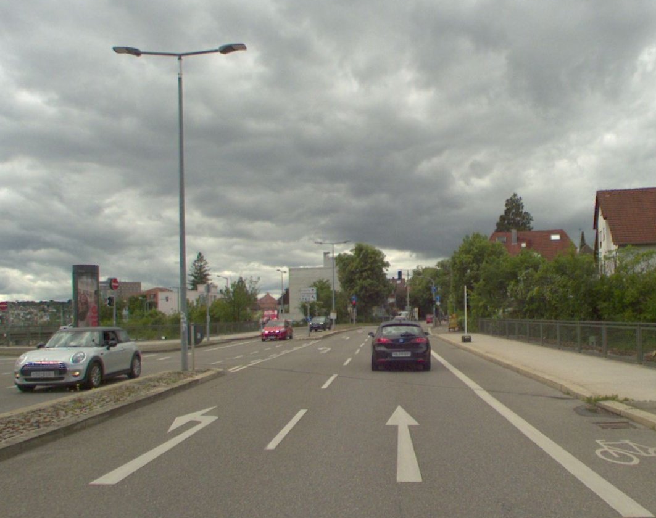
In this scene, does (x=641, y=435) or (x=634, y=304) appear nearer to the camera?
(x=641, y=435)

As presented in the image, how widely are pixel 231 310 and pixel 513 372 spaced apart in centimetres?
5682

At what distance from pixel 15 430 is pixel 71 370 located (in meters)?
6.86

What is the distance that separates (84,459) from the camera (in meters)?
6.73

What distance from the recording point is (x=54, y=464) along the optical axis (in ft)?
21.7

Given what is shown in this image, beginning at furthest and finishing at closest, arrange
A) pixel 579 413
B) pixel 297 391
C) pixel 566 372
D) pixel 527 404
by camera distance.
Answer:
pixel 566 372, pixel 297 391, pixel 527 404, pixel 579 413

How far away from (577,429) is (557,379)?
489cm

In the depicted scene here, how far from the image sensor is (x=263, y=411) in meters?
9.80

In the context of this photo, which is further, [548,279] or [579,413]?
[548,279]

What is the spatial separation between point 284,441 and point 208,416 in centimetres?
243

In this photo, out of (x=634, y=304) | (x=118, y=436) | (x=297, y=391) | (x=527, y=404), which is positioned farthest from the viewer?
(x=634, y=304)

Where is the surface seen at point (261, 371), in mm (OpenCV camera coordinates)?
(-1758, 3140, 16796)

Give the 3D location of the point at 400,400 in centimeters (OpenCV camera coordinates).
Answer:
(135, 256, 1066)

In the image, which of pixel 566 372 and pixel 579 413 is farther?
pixel 566 372

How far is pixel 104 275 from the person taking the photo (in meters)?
33.0

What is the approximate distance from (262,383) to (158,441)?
20.6 feet

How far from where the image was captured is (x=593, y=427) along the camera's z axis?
295 inches

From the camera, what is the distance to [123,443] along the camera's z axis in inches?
298

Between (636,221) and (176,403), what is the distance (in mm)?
42157

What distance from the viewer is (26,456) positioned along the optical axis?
696 centimetres

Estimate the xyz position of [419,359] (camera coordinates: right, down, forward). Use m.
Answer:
(2.57, 2.72, 15.98)

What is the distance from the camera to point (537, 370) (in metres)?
14.4

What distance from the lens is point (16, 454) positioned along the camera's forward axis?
23.0 ft
